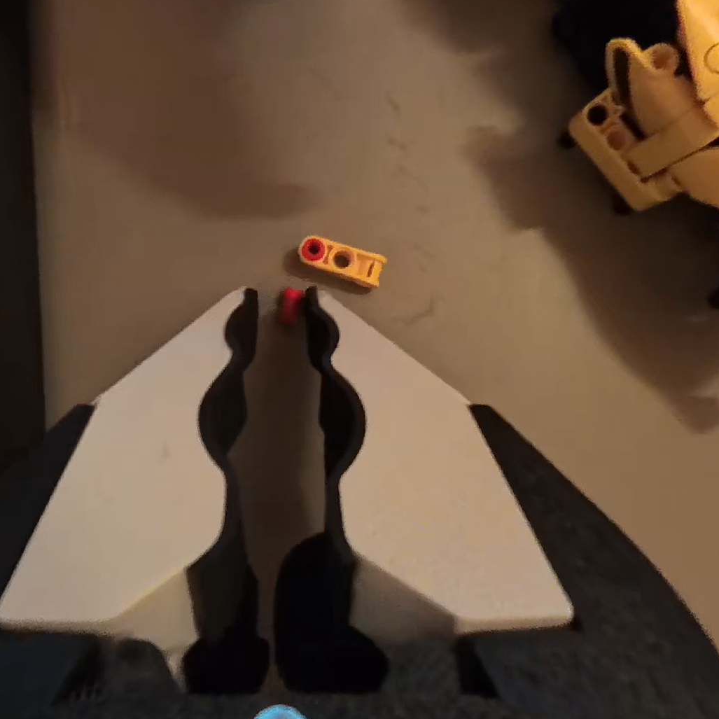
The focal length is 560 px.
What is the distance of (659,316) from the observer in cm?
16.9

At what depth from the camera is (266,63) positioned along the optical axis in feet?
0.51

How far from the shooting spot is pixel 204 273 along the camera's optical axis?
15.1cm

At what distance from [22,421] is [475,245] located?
0.13 meters

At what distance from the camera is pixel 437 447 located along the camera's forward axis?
0.292 feet

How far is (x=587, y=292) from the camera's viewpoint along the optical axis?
0.545ft

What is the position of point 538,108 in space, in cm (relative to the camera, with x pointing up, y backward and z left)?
(7.1, -16.5, -4.9)

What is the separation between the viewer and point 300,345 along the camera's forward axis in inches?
6.09

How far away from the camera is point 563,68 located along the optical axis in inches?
6.56

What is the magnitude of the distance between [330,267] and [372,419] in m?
0.07

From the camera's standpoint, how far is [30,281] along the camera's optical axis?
137 millimetres

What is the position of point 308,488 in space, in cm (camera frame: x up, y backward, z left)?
(-3.5, -15.4, 1.5)

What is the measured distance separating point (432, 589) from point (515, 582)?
0.033 feet

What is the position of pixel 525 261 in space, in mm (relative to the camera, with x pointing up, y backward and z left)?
(27, -164, -45)

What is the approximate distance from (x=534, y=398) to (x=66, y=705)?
0.14m

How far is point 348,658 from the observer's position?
152mm
